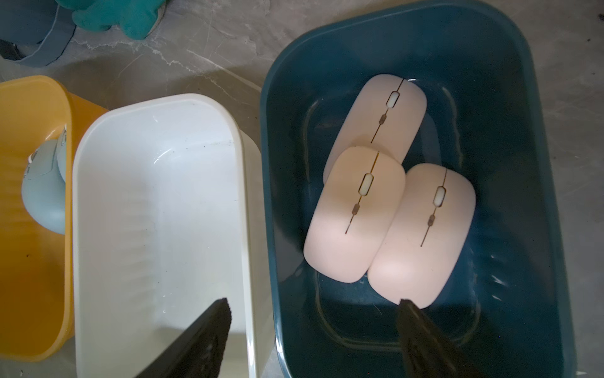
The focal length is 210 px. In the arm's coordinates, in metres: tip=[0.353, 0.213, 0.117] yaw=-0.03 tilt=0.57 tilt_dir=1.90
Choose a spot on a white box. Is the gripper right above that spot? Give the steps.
White box: at (156, 213)
Spot straight below the gripper: (329, 263)
Error right in the picture: about -0.197 m
Error up in the picture: about 0.035 m
Picture right, in the arm's axes = (cos(yaw), sin(yaw)) = (cos(-0.03), sin(-0.03)) = (1.000, -0.030)
Picture up, in the arm's axes = (-sin(yaw), cos(yaw)) = (0.030, 1.000)
Move = error right * picture right + error up * picture up = -0.197 * (1.000, -0.030) + 0.035 * (0.030, 1.000) = (-0.196, 0.041) m
Target = tip + move = (0.353, 0.213) + (-0.196, 0.041) = (0.157, 0.254) m
Distance to move = sqrt((-0.196)^2 + 0.041^2) = 0.200 m
Lined up (within 0.02 m)? 0.200 >= 0.02, so no
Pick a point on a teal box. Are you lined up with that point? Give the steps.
Teal box: at (523, 196)
Spot straight below the gripper: (329, 263)
Error right in the picture: about 0.120 m
Error up in the picture: about 0.051 m
Picture right, in the arm's axes = (cos(yaw), sin(yaw)) = (cos(-0.03), sin(-0.03)) = (1.000, -0.030)
Picture up, in the arm's axes = (-sin(yaw), cos(yaw)) = (0.030, 1.000)
Move = error right * picture right + error up * picture up = 0.120 * (1.000, -0.030) + 0.051 * (0.030, 1.000) = (0.122, 0.047) m
Target = tip + move = (0.353, 0.213) + (0.122, 0.047) = (0.475, 0.260) m
Distance to move = sqrt(0.122^2 + 0.047^2) = 0.131 m
Lined up (within 0.02 m)? 0.131 >= 0.02, so no
